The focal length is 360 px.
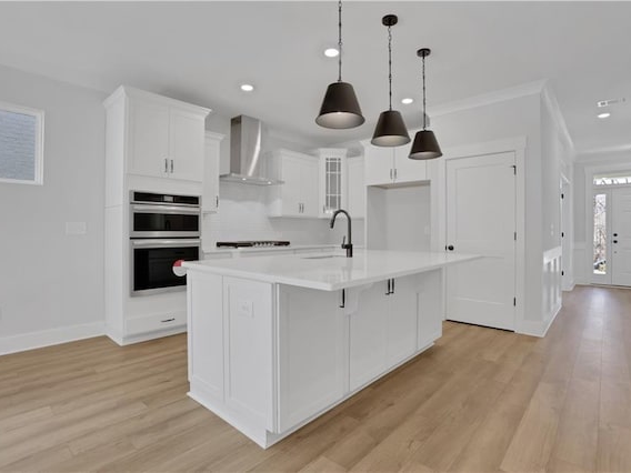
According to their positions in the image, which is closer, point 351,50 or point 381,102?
point 351,50

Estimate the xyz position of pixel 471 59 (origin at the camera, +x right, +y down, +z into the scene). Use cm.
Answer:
(142, -160, 320)

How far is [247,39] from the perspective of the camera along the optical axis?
2969 mm

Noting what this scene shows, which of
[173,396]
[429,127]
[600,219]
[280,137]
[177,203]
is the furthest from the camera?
[600,219]

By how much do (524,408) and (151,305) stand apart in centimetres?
334

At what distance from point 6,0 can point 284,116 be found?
2929mm

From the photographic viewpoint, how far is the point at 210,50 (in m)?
3.15

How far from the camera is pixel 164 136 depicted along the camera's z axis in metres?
3.73

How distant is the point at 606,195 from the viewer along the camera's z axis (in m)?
7.13

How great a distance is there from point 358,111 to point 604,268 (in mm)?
7765

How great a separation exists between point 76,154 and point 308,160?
3.07m

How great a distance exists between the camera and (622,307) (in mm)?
5028

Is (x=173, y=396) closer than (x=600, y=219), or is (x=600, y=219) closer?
(x=173, y=396)

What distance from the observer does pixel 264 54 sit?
10.6ft

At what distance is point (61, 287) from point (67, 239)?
48 cm

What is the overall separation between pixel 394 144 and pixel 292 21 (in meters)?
1.20

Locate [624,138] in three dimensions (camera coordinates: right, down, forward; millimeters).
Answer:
(5114, -1624, 5757)

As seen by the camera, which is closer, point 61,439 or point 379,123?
point 61,439

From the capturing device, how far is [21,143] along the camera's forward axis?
136 inches

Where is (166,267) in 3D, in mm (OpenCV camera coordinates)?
(-1551, 318, 3782)

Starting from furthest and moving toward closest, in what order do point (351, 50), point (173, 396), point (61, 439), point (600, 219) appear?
1. point (600, 219)
2. point (351, 50)
3. point (173, 396)
4. point (61, 439)

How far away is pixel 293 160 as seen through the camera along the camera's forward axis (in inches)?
217

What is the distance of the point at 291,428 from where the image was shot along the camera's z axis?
193cm
